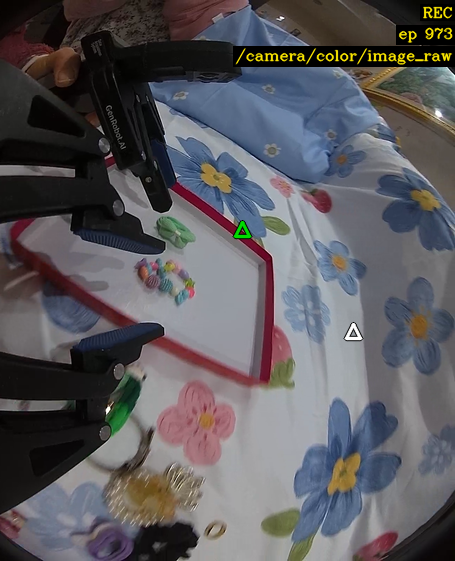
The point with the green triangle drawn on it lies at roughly 36.2 cm from the camera.
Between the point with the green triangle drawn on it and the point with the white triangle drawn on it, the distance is 28.7 cm.
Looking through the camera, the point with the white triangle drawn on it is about 34.6 cm away.
